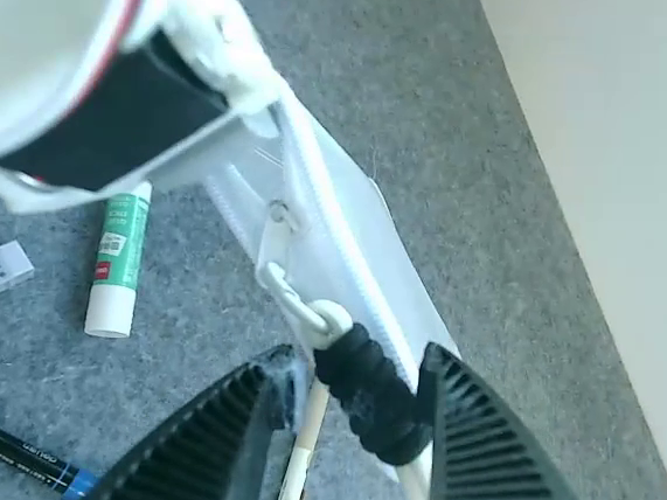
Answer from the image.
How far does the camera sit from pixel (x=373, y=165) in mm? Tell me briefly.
About 362mm.
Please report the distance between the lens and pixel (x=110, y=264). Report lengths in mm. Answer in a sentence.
Pixel (x=110, y=264) sits about 251mm away.
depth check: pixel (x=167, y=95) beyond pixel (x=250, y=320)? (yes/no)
no
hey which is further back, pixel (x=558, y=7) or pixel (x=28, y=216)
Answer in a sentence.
Pixel (x=558, y=7) is farther.
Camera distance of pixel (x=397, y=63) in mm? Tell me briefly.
Looks like 406mm.
